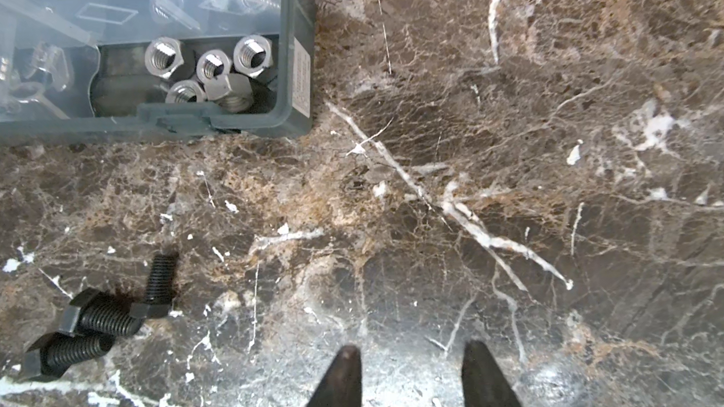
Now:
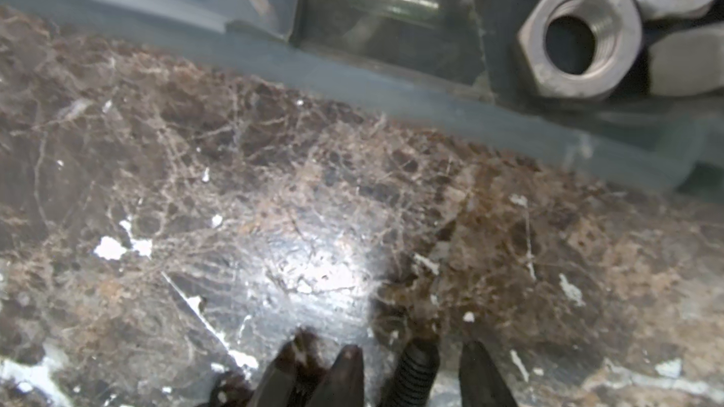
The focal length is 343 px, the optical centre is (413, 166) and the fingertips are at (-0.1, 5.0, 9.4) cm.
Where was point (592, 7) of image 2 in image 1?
[187, 89]
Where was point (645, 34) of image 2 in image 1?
[205, 92]
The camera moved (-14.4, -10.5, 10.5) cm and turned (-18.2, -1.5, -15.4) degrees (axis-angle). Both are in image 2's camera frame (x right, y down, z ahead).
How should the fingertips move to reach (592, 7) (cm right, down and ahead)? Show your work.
Same point in image 1: (187, 89)
Lens distortion: small
Corrected for the turn = (187, 89) rotated by (18.2, 1.5, 15.4) degrees = (212, -104)
Shift in x = 212 - 592 = -380 px
Pixels from centre = 212 - 413 = -201 px
Depth = (focal length * move right - pixels from centre * move ahead) / shift = (343 * (-14.4) - (-201) * 10.5) / (-380) = (-4939.2 - (-2110.5)) / (-380) = -2828.7 / (-380) = 7.4 cm
Right of the camera ~ 3.9 cm
Down from the camera ~ -3.2 cm
Offset = (right, down, depth) - fingertips = (3.9, -3.2, 7.4) - (-0.1, 5.0, 9.4) = (4.0, -8.2, -2.0) cm
Would the fingertips close on that exact spot? no
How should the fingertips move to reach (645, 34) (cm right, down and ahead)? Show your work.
Same point in image 1: (205, 92)
Lens distortion: small
Corrected for the turn = (205, 92) rotated by (18.2, 1.5, 15.4) degrees = (232, -95)
Shift in x = 232 - 645 = -413 px
Pixels from centre = 232 - 413 = -181 px
Depth = (focal length * move right - pixels from centre * move ahead) / shift = (343 * (-14.4) - (-181) * 10.5) / (-413) = (-4939.2 - (-1900.5)) / (-413) = -3038.7 / (-413) = 7.4 cm
Right of the camera = (x - centre x) * depth / focal length = (645 - 413) * 7.4 / 343 = 5.0 cm
Down from the camera = (y - centre y) * depth / focal length = (34 - 166) * 7.4 / 343 = -2.8 cm
Offset = (right, down, depth) - fingertips = (5.0, -2.8, 7.4) - (-0.1, 5.0, 9.4) = (5.1, -7.8, -2.0) cm
Would the fingertips close on that exact spot? no
